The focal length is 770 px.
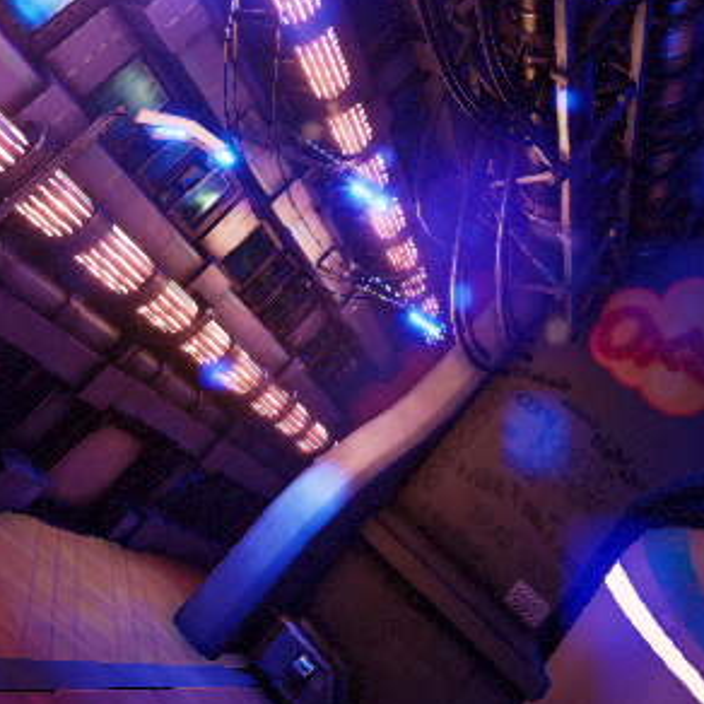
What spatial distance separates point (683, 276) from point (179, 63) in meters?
15.1

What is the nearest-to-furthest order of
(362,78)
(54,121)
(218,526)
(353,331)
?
(54,121), (362,78), (353,331), (218,526)

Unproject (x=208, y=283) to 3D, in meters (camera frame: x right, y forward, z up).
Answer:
(-2.62, 14.59, 1.37)

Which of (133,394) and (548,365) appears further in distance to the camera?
(548,365)

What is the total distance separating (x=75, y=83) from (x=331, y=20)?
4014 millimetres

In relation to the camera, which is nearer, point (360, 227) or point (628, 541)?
point (360, 227)

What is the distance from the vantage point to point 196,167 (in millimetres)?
13309

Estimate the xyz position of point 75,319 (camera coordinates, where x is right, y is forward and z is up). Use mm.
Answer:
(-4498, 13233, 644)

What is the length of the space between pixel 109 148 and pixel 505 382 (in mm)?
12569

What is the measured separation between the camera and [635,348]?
2019cm

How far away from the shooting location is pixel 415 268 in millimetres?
19491

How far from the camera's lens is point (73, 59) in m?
10.3

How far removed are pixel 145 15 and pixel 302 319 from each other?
994cm

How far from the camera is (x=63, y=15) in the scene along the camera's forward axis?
10.0 meters

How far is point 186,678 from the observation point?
49.0 ft

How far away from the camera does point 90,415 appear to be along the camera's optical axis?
49.3 feet

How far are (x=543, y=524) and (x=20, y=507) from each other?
1149 centimetres

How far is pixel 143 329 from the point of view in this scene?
1411 centimetres

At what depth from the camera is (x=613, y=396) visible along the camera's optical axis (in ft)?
65.4

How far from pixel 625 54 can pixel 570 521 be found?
11217 mm

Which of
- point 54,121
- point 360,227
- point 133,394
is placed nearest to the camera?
point 54,121

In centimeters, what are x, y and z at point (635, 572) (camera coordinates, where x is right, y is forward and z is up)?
(1055, 2956, -791)

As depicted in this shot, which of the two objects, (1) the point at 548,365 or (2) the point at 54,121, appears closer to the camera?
(2) the point at 54,121
